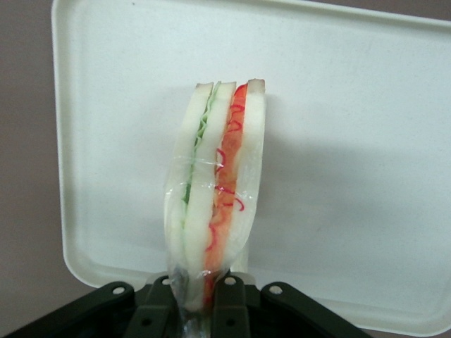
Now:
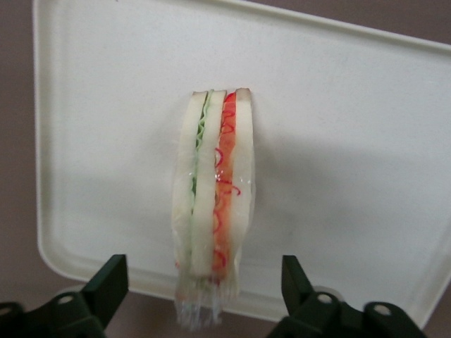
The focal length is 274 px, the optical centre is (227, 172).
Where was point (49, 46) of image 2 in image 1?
[68, 54]
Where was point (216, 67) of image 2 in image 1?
[237, 64]
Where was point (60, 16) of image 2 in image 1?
[78, 24]
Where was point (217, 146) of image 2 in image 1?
moved
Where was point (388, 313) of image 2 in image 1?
on the gripper
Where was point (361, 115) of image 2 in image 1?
[387, 104]
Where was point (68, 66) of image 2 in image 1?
[87, 73]
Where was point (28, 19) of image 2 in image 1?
[46, 29]
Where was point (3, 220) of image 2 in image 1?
[27, 232]
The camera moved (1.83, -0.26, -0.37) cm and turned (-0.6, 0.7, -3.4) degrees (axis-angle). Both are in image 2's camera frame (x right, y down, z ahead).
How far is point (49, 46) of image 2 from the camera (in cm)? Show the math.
In image 1: (68, 54)
Lens distortion: small
Without the rotation = (68, 54) rotated by (0.6, -0.7, 3.4) degrees = (70, 40)
Shift in x = 70 - 49 = 21 px
Pixels from centre = 70 - 227 = -157 px
Depth = (focal length * move right - pixels from centre * move ahead) / shift = (274 * 1.83 - (-157) * (-0.37)) / 21 = (501.42 - 58.09) / 21 = 443.33 / 21 = 21.1 cm
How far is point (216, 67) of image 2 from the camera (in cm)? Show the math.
In image 1: (237, 64)
Lens distortion: small
Without the rotation = (237, 64) rotated by (0.6, -0.7, 3.4) degrees = (240, 61)
Shift in x = 240 - 216 = 24 px
Pixels from centre = 240 - 227 = 13 px
Depth = (focal length * move right - pixels from centre * move ahead) / shift = (274 * 1.83 - 13 * (-0.37)) / 24 = (501.42 - (-4.81)) / 24 = 506.23 / 24 = 21.1 cm
